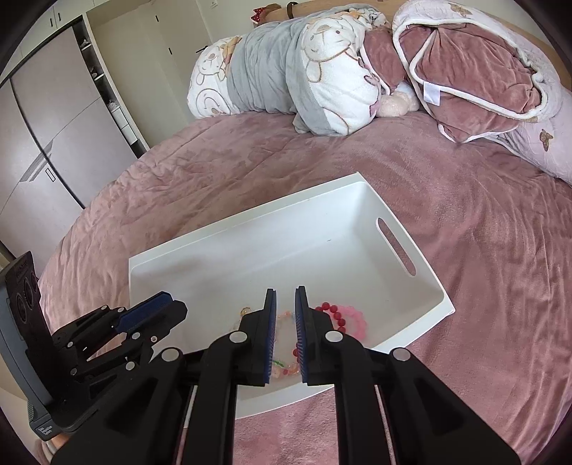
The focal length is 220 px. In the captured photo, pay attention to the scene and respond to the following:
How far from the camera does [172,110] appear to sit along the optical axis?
2086mm

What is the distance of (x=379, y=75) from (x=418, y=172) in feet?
1.159

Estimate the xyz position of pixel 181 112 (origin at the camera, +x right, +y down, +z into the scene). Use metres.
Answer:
(-1.312, -1.579, 2.196)

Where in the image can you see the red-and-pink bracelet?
(345, 318)

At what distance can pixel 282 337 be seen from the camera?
0.245 metres

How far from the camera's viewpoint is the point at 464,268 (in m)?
0.259

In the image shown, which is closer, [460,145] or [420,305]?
[420,305]

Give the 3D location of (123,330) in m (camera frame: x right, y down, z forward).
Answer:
(-0.132, 0.075, 0.130)

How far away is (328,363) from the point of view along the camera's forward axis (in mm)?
67

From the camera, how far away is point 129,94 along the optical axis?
5.022 ft

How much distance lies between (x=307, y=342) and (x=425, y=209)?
347 mm

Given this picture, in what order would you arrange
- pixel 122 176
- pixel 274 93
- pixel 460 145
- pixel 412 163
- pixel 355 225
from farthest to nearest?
pixel 122 176, pixel 274 93, pixel 460 145, pixel 412 163, pixel 355 225

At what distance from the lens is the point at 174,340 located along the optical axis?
0.770 feet

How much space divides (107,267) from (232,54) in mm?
932

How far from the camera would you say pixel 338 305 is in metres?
0.260

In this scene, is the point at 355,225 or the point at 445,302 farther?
the point at 355,225

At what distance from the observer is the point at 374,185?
1.134 ft

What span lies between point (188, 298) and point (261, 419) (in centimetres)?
18.9
